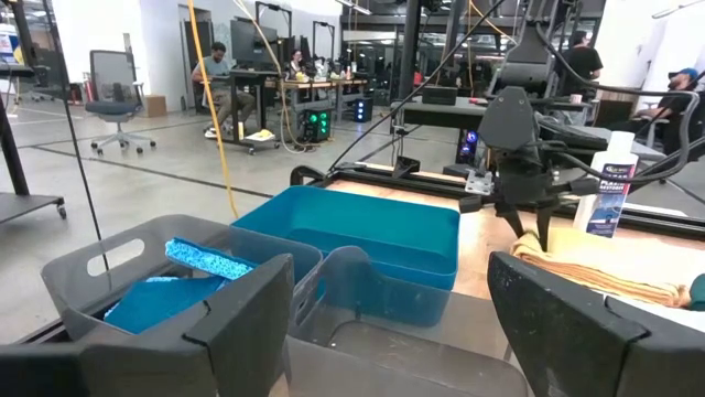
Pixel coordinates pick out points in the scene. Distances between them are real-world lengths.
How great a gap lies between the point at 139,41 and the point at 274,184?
375.8 centimetres

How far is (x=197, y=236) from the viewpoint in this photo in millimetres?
383

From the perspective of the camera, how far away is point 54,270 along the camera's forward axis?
29.1cm

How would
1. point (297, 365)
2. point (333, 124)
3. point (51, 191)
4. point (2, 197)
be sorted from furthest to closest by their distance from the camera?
1. point (333, 124)
2. point (51, 191)
3. point (2, 197)
4. point (297, 365)

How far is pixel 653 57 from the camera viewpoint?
4341 mm

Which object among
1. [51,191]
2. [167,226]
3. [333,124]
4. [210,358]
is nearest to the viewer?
[210,358]

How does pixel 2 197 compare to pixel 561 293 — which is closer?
pixel 561 293

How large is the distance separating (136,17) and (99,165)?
2.837m

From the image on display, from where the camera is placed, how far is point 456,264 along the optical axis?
14.44 inches

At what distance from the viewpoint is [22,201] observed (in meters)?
2.296

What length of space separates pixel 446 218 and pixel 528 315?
0.412m

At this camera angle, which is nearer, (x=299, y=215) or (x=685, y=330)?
(x=685, y=330)

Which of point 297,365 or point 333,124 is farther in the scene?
point 333,124

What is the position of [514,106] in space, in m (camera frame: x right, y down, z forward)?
(0.190, -0.113, 0.422)

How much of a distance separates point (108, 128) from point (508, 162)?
535.3 centimetres

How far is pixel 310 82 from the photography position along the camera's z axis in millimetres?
4516

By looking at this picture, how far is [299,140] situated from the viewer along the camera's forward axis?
4682 millimetres

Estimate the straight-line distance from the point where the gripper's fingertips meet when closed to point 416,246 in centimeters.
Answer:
40.9

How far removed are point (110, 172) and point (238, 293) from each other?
3.936m

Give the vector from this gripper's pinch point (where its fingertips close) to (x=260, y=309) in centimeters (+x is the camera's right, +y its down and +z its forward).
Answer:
(-3.1, 0.5, -3.1)

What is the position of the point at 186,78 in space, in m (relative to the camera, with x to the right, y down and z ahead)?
(-2.851, -2.077, 5.989)

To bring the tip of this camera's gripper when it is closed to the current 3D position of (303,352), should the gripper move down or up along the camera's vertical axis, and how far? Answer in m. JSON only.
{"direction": "down", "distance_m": 0.077}

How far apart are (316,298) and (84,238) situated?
2.442 m

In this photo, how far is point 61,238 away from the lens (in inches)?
83.64

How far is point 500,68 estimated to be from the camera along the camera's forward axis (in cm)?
50.2

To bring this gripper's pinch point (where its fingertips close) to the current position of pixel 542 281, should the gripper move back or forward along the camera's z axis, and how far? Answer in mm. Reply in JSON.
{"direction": "back", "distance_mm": 27}

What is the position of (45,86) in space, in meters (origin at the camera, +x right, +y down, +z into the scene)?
(-1.840, -0.684, 2.097)
